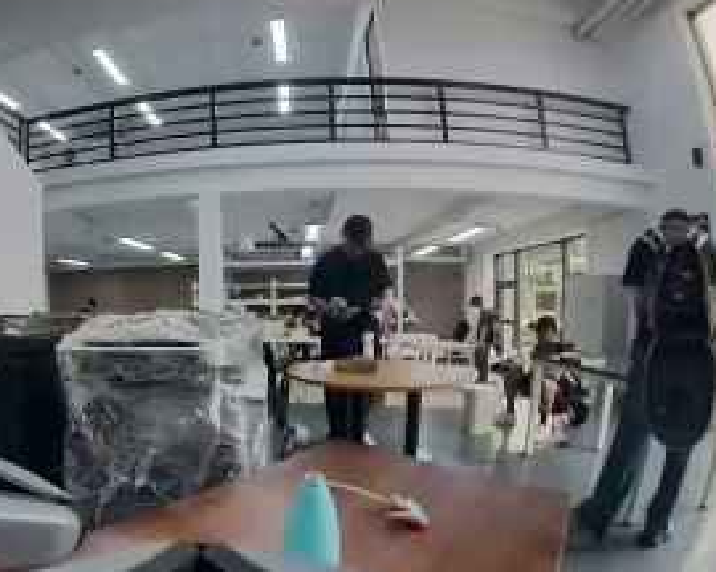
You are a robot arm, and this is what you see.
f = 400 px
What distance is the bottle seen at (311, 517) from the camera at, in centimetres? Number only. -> 45
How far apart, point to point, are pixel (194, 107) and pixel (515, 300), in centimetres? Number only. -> 499
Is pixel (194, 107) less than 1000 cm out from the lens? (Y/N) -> Y
